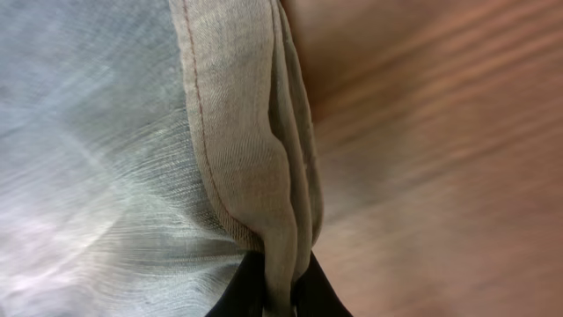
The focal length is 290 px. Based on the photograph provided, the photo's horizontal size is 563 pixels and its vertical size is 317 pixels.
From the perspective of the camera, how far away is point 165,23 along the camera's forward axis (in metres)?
0.139

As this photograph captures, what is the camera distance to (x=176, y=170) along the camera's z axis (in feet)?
0.535

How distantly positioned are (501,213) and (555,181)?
0.031 m

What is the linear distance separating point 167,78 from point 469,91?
0.156m

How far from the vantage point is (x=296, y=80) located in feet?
0.484

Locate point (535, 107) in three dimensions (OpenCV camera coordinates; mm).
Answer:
(131, -25, 145)

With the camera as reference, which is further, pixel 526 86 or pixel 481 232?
pixel 481 232

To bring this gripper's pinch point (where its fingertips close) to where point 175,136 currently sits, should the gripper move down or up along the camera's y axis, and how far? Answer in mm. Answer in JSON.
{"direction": "up", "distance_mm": 46}

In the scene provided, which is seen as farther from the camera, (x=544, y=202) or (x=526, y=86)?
(x=544, y=202)

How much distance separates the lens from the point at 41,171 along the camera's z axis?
18.6cm

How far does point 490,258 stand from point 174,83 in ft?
0.724

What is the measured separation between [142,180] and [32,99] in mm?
79

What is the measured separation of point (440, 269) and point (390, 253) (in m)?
0.036

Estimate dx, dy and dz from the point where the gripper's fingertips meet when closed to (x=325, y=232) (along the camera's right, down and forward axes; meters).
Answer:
(0.031, 0.016, 0.096)

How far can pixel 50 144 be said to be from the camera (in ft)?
0.584

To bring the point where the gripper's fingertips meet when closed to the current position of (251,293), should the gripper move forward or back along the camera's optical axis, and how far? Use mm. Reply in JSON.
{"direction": "back", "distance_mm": 31}

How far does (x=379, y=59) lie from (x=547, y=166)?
0.112 metres

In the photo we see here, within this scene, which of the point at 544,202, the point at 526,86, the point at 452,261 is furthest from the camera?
the point at 452,261

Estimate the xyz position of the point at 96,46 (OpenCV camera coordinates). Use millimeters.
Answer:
(-97, -59, 150)

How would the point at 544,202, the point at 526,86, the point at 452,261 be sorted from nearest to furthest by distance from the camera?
the point at 526,86 → the point at 544,202 → the point at 452,261

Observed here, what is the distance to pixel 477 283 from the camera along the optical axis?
19.2cm

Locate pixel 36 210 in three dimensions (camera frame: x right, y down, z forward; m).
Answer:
(-0.170, 0.038, 0.198)

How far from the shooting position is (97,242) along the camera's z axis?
0.202 metres

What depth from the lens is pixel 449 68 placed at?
0.143 metres

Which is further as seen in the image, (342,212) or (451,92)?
(342,212)

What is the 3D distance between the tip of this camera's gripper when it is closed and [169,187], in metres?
0.100

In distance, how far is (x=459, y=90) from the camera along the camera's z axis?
146 millimetres
